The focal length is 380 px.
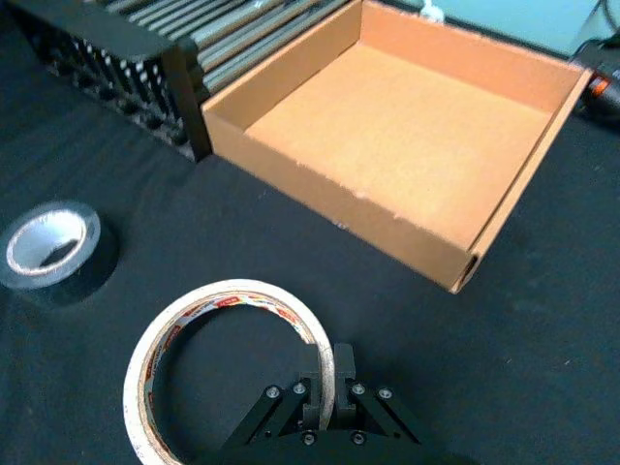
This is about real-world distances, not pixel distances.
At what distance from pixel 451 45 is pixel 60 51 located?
0.343 m

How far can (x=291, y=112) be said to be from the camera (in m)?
0.311

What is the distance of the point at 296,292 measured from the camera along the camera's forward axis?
0.219 meters

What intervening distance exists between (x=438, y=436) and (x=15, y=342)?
22.5 centimetres

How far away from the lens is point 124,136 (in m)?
0.303

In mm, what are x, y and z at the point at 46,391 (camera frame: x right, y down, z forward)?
(-135, 78, 191)

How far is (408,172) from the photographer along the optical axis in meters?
0.270

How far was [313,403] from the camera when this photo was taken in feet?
0.499

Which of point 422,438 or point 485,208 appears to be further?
point 485,208

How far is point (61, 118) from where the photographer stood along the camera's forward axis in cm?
31.8

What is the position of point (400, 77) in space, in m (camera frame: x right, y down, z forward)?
(0.078, -0.143, 0.337)

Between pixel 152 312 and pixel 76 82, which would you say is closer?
pixel 152 312

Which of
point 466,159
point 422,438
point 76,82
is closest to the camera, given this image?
point 422,438

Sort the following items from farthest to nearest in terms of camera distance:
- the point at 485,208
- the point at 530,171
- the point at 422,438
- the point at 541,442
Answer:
1. the point at 485,208
2. the point at 530,171
3. the point at 541,442
4. the point at 422,438

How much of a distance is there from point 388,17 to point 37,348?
0.361m

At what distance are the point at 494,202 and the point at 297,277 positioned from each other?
0.140 m

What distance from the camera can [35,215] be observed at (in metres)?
0.227

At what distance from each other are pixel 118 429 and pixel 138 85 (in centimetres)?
22.9

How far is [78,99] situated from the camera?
333 mm

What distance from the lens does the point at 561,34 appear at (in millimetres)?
353

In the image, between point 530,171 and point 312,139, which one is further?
point 312,139

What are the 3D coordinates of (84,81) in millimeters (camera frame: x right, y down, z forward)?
(-201, -139, 334)

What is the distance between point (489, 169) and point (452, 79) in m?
0.110
